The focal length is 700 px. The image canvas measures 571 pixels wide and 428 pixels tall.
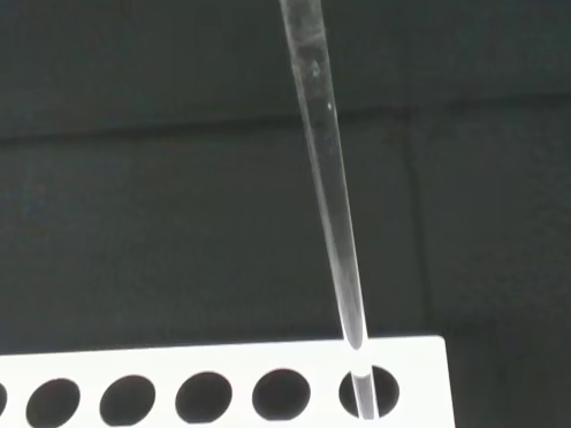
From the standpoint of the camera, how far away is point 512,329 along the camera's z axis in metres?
0.35

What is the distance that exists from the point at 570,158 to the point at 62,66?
0.36 metres

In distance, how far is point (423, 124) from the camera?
444mm

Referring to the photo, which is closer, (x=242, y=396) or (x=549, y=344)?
(x=242, y=396)

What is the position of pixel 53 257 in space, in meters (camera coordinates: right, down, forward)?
(-0.137, 0.026, 0.420)

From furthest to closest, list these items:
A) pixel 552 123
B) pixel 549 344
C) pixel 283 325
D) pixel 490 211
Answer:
1. pixel 552 123
2. pixel 490 211
3. pixel 283 325
4. pixel 549 344

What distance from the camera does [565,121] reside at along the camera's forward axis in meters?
0.43

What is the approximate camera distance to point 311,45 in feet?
0.48

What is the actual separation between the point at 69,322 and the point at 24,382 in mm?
121

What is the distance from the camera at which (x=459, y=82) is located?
46.2 cm

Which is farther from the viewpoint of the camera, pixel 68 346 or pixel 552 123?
pixel 552 123

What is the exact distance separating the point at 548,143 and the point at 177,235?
0.747 ft

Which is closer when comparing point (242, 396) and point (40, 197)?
point (242, 396)

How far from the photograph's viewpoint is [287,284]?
1.265 ft

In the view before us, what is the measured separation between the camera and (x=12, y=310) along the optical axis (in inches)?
15.78

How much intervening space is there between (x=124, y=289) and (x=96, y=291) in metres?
0.02

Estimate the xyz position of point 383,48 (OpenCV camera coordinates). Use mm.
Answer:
(69, -115, 493)

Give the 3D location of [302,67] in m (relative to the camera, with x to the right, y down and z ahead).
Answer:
(0.004, -0.031, 0.150)

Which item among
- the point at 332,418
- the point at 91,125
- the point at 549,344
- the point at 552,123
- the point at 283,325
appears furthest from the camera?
the point at 91,125

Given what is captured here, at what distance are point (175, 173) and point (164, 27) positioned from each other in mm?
151

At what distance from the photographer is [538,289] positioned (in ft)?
1.19

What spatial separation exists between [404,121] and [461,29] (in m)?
0.10

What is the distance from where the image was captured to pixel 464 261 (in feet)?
1.24
